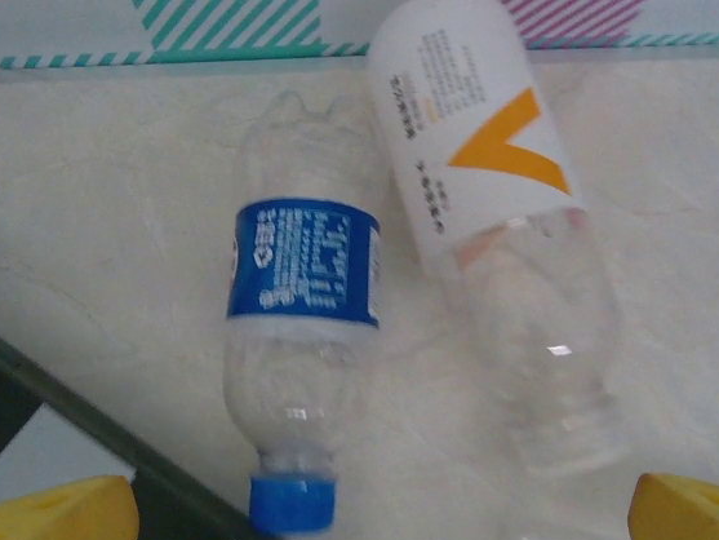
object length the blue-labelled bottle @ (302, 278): 6.2 inches
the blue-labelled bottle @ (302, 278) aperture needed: 2.1 inches
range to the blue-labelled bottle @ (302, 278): 6.7 inches
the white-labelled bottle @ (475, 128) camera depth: 7.0 inches
